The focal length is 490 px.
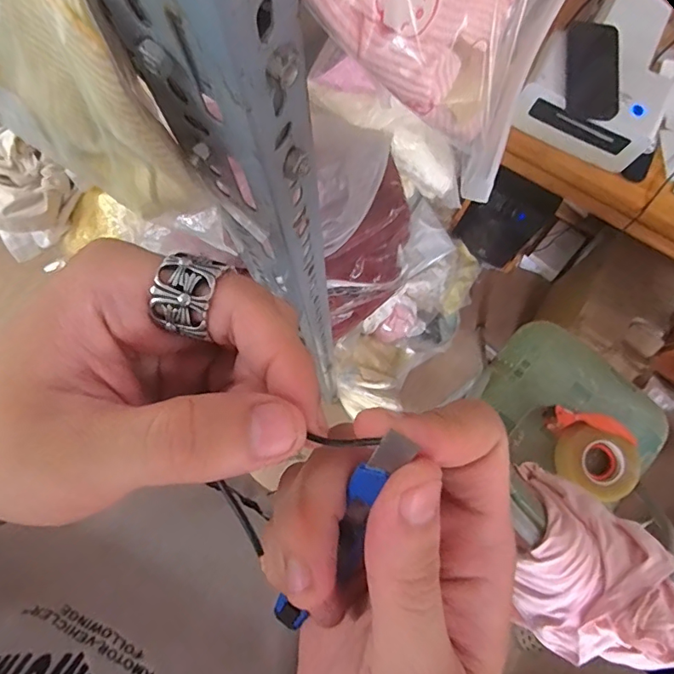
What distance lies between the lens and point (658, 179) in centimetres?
86.0

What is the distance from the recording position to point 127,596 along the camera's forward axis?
0.29 m

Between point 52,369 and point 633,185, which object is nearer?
point 52,369

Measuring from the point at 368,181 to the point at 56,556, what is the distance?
1.444ft

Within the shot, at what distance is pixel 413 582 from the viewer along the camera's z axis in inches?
4.82

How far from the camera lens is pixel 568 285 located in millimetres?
1406

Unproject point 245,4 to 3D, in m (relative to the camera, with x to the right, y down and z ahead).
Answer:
(-0.026, -0.095, 0.140)

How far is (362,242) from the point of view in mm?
560

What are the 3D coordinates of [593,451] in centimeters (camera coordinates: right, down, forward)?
(52.0, 23.2, 99.2)

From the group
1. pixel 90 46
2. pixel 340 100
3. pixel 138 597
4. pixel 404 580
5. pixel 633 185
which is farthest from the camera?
pixel 633 185

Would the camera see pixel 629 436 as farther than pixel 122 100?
Yes

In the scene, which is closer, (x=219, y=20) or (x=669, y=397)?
(x=219, y=20)

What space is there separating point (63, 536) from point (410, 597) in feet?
0.89

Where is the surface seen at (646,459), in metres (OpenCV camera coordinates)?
(0.636, 0.253, 1.006)

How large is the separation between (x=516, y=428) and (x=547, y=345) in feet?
0.65

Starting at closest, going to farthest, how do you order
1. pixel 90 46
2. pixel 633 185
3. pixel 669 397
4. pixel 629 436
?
pixel 90 46
pixel 633 185
pixel 629 436
pixel 669 397

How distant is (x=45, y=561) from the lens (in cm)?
28.6

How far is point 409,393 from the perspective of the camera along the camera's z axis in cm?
153.5

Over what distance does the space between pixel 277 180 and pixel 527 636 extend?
1.48 meters

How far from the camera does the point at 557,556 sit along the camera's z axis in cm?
59.6

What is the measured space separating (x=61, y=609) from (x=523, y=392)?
36.97 inches

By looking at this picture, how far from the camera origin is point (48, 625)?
0.830 ft

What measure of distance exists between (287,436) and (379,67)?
14.1 cm
